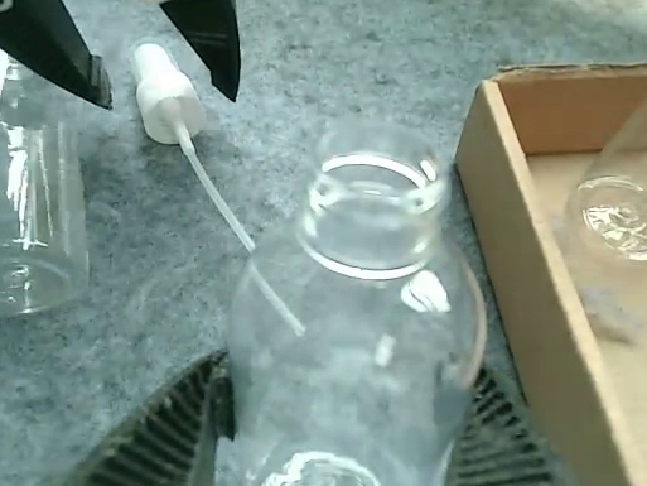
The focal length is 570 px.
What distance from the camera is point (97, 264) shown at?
7.53 inches

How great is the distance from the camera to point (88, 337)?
178 millimetres

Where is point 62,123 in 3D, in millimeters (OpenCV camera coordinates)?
(-101, -47, 221)

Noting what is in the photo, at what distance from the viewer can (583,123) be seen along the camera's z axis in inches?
8.43

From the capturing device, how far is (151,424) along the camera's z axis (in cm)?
9.6

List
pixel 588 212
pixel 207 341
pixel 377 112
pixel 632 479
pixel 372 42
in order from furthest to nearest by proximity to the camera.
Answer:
pixel 372 42
pixel 377 112
pixel 588 212
pixel 207 341
pixel 632 479

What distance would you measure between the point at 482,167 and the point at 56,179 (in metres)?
0.152

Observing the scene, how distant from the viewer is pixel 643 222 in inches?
8.39

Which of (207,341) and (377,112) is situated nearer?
(207,341)

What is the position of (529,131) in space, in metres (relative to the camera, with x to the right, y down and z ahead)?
(0.076, -0.041, 0.213)

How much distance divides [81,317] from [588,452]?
0.151m

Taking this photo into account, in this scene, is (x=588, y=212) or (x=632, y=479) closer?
(x=632, y=479)

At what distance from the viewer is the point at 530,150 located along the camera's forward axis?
22.3 cm

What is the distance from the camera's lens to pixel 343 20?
26.2 cm

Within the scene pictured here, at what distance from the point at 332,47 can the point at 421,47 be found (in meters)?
0.040

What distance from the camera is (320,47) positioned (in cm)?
25.2

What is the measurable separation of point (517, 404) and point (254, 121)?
0.522ft

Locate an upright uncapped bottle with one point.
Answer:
(356, 301)
